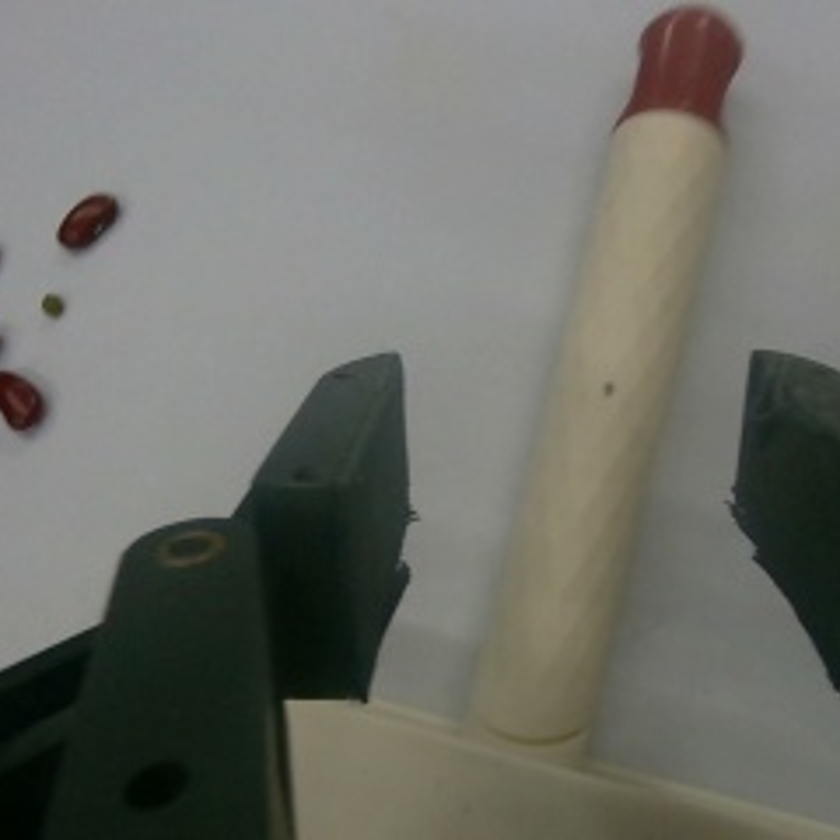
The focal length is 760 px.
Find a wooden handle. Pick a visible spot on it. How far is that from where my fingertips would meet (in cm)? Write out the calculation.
Where the fingertips would meet: at (580, 463), depth ~ 11.2 cm
Wooden handle: at (603, 435), depth ~ 13.0 cm
Ahead = object depth - fingertip depth = 13.0 - 11.2 = 1.8 cm
Right of the fingertips ~ 0.5 cm
Down from the fingertips ~ -0.4 cm
Straight-line distance = sqrt(ahead**2 + right**2 + down**2) = sqrt(1.8**2 + 0.5**2 + (-0.4)**2) = 1.9 cm
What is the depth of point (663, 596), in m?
0.138
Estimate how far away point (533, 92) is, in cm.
17.9
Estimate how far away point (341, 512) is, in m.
0.075
